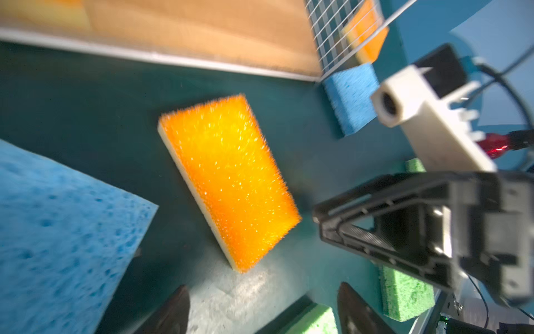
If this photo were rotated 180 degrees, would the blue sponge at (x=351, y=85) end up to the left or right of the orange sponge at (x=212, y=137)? left
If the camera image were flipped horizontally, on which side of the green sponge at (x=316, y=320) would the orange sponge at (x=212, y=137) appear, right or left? right
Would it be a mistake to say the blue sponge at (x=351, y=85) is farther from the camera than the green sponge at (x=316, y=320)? no
